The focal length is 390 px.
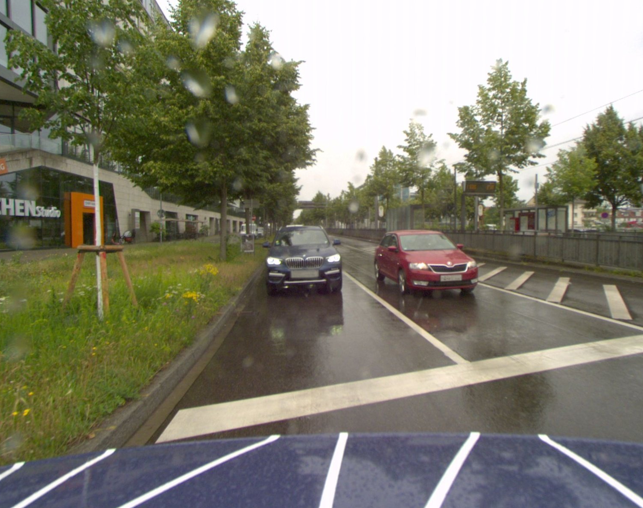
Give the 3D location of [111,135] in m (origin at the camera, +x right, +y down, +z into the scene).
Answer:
(-2.71, -1.54, 5.18)

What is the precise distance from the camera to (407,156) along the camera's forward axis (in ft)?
84.3

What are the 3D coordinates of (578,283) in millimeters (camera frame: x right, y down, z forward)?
(7048, 809, 10222)

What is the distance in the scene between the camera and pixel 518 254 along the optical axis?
14.4 meters

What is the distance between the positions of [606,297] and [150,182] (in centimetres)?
1529

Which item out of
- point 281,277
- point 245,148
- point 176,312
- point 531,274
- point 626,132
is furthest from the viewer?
point 626,132

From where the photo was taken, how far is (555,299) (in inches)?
322

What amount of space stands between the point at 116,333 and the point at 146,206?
139 feet

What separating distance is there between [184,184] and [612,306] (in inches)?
501

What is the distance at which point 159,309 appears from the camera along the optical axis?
5970 millimetres

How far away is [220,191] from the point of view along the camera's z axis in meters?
15.0

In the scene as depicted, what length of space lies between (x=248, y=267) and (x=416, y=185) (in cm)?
1413

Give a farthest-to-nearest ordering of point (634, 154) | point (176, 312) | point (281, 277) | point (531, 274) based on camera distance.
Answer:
1. point (634, 154)
2. point (531, 274)
3. point (281, 277)
4. point (176, 312)

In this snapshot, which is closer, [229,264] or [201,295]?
[201,295]

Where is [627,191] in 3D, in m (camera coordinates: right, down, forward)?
(28.50, -5.85, 34.06)

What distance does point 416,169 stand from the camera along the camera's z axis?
2496 centimetres

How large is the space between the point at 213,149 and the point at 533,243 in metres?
11.9

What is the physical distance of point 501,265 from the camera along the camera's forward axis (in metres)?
14.2

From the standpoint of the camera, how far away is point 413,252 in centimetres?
1058

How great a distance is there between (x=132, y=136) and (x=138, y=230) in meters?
37.3

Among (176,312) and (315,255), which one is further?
(315,255)

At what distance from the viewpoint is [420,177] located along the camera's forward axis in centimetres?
2533

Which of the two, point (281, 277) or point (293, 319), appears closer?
point (293, 319)
